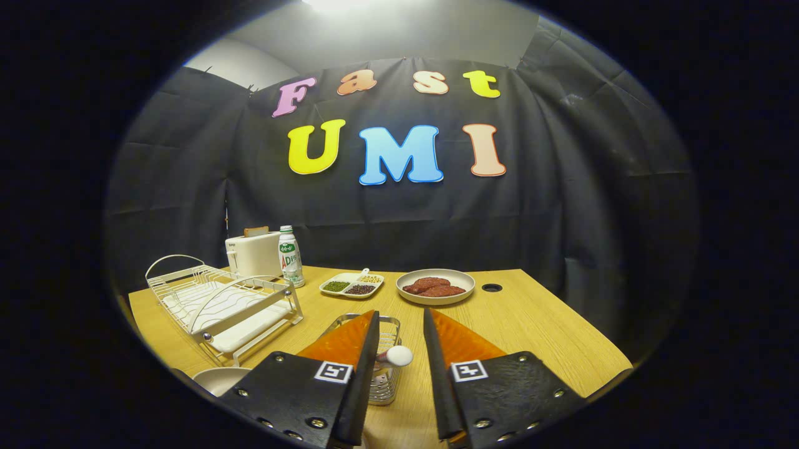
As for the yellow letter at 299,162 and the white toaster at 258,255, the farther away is the yellow letter.
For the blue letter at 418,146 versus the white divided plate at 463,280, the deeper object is the blue letter.
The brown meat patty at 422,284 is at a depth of 50.6 cm.
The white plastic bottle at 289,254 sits 48.5 cm from the camera.
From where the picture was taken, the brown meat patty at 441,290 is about 45.9 cm away.
